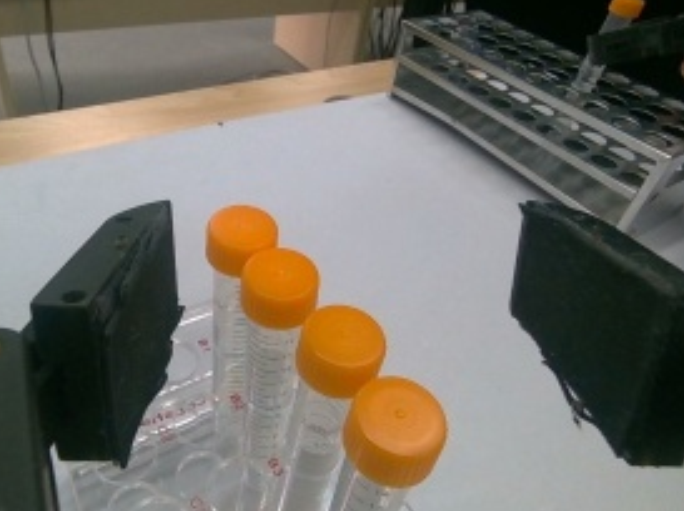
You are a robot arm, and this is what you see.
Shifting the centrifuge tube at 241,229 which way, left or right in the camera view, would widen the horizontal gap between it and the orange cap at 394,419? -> left
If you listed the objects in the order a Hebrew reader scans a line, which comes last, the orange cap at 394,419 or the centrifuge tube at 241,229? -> the centrifuge tube
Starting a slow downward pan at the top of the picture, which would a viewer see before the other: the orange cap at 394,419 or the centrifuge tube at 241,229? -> the centrifuge tube
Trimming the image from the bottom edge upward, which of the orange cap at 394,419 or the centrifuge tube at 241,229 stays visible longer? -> the centrifuge tube
